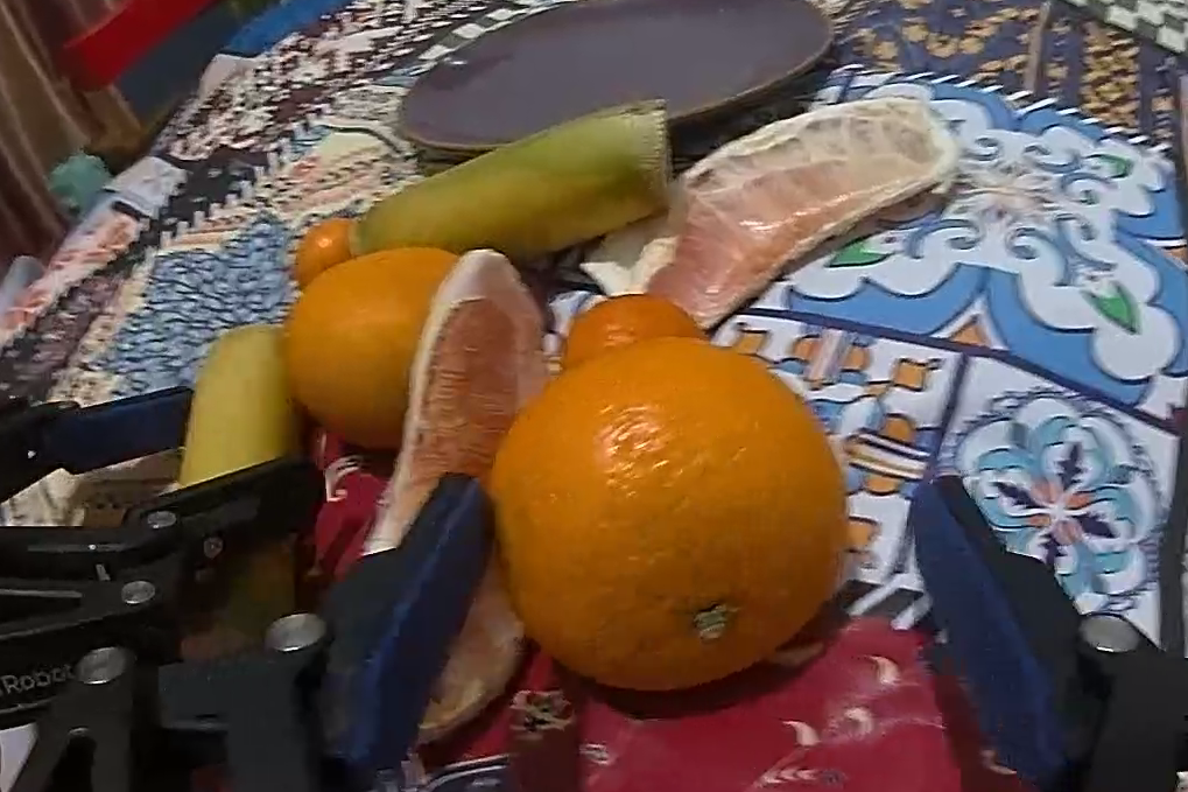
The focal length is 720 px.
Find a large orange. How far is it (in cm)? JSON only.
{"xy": [669, 497], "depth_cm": 10.5}
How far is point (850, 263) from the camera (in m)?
0.200
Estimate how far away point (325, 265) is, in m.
0.218
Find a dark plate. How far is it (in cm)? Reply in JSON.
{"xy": [702, 50], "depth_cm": 30.8}
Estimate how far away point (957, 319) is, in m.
0.177
